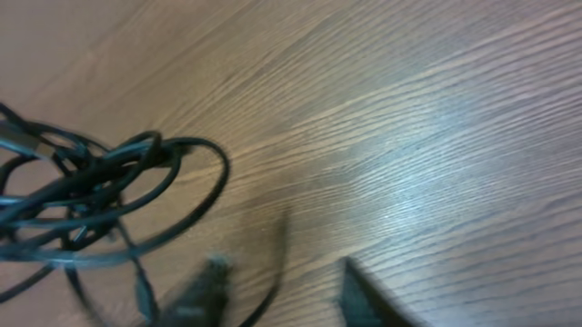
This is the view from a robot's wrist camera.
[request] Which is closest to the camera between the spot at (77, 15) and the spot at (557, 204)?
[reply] The spot at (557, 204)
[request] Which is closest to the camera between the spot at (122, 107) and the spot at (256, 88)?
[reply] The spot at (256, 88)
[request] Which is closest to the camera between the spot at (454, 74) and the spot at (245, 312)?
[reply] The spot at (454, 74)
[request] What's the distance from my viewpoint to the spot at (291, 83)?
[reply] 39.7cm
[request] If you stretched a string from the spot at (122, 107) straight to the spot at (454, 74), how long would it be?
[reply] 56.1cm
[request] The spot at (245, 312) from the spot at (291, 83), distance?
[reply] 31.0cm
